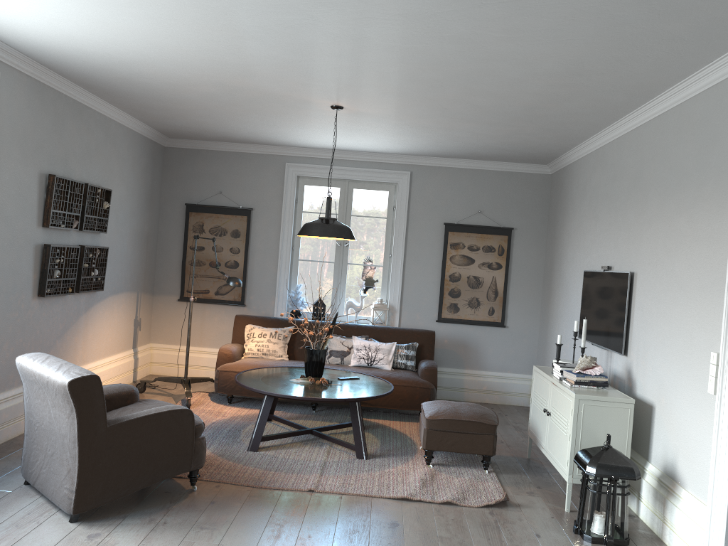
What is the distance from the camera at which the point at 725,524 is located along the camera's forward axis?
3.11 m

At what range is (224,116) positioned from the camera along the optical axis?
231 inches

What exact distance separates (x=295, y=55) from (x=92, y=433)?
2.48 meters

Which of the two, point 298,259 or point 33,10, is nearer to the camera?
point 33,10

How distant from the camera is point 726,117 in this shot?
3424 mm

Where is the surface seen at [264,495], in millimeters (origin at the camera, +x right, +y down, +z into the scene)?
(-619, 1407, 3908)

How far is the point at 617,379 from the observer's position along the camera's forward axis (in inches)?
185

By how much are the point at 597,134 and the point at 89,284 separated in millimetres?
4615

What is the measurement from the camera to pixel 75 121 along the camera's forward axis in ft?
17.3

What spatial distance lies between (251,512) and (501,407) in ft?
13.1

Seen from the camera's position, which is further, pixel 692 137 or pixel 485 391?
pixel 485 391

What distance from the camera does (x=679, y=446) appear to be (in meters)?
3.67

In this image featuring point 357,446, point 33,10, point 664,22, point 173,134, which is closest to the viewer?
point 664,22

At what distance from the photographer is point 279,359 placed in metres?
6.42

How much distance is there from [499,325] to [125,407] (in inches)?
172

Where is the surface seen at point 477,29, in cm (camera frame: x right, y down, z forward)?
(59, -124, 326)

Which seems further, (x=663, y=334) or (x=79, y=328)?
(x=79, y=328)

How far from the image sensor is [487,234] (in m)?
7.15

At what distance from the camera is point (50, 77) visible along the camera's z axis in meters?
4.77

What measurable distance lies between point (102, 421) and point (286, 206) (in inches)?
166

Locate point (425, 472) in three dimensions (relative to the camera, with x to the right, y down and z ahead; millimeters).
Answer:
(437, 1447, 4482)

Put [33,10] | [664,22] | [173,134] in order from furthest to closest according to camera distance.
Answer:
[173,134] → [33,10] → [664,22]

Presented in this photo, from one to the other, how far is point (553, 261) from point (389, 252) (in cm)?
182
